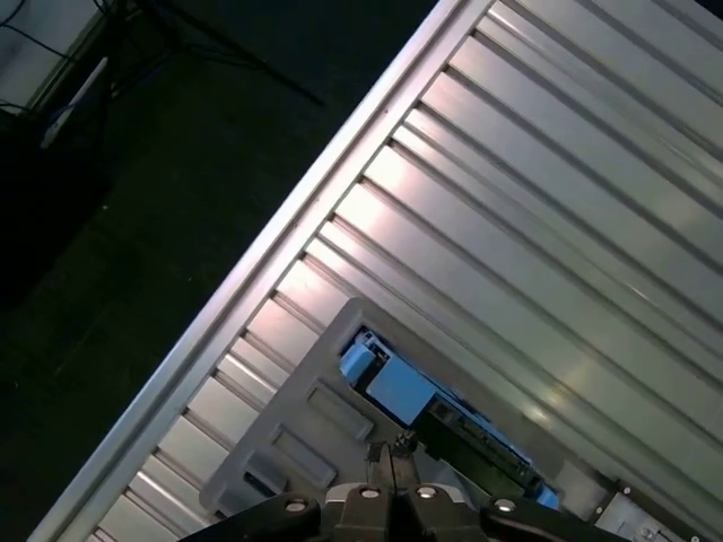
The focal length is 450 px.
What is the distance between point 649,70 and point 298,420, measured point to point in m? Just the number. 0.407
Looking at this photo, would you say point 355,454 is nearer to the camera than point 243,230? Yes.
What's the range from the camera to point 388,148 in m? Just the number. 0.373
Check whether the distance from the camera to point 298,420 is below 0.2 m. No.
